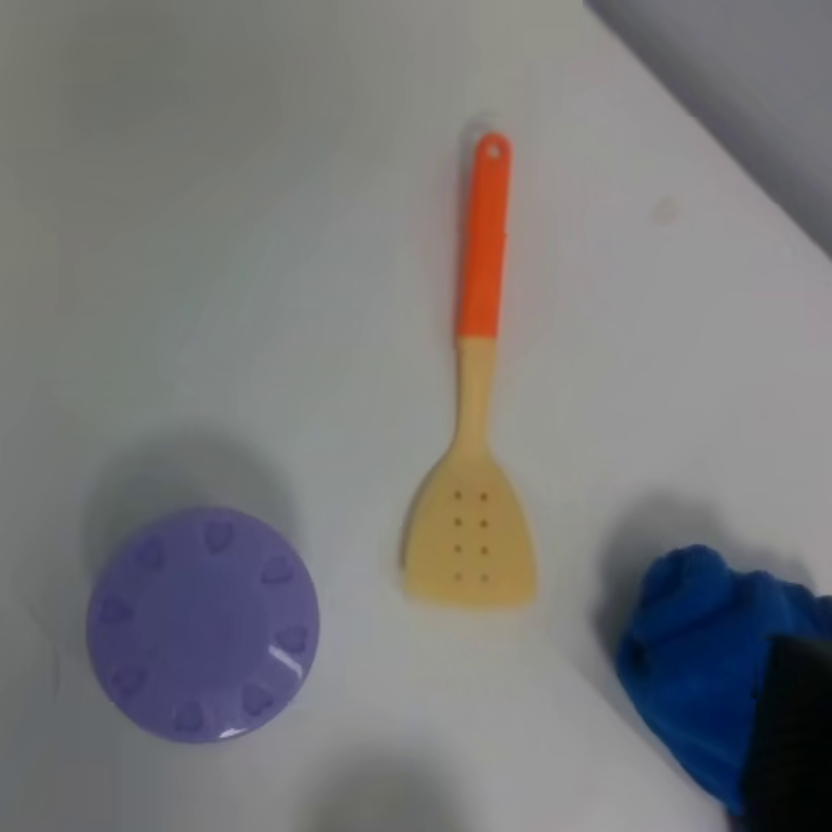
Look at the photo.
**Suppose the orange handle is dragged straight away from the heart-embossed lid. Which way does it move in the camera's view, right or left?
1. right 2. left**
1

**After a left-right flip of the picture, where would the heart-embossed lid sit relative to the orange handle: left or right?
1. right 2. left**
1

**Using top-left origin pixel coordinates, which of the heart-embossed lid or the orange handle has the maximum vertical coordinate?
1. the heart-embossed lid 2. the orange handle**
1

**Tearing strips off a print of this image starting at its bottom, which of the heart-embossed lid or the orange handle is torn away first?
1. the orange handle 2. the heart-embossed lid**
2

